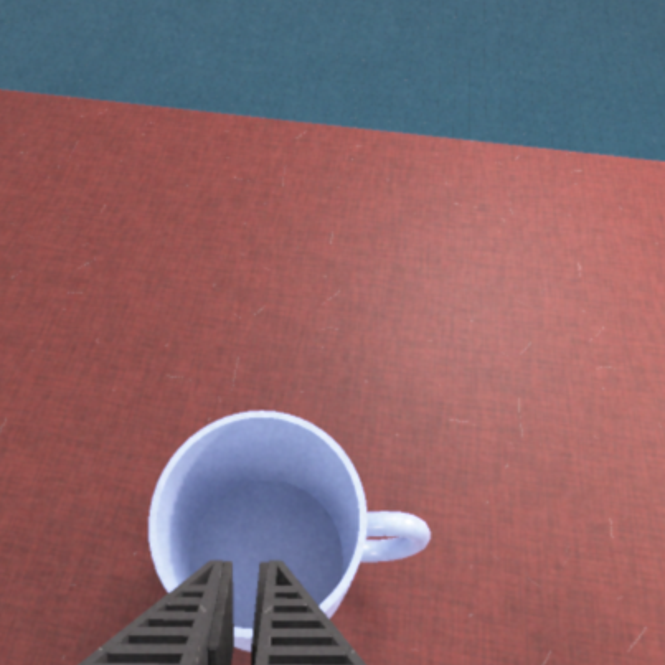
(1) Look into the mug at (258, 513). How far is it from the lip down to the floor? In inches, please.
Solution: 3
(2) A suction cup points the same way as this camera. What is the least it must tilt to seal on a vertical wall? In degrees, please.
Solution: 59
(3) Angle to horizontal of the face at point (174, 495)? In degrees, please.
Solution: 89
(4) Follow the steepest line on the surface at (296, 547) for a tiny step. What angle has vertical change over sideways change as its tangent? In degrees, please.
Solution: 0
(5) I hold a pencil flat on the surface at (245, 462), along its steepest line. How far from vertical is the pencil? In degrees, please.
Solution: 1
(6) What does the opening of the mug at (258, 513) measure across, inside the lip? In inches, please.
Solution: 3
